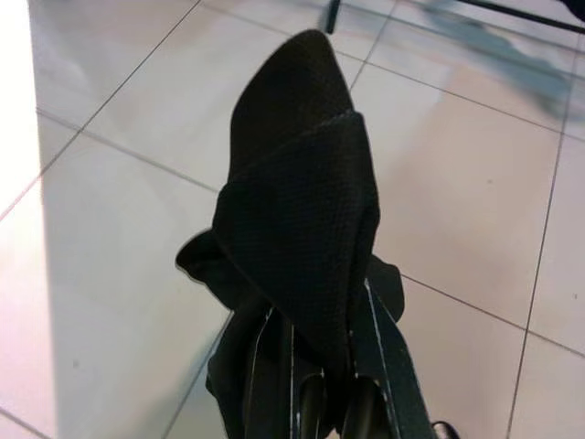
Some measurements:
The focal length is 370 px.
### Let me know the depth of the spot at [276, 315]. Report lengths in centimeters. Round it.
8 cm

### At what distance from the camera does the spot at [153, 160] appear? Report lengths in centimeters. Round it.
84 cm

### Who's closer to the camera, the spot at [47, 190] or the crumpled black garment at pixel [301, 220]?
The crumpled black garment at pixel [301, 220]

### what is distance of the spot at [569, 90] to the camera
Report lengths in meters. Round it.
1.02 m

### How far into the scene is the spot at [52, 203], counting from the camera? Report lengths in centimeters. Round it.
78 cm

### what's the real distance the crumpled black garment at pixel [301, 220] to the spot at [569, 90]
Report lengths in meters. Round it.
1.28 m

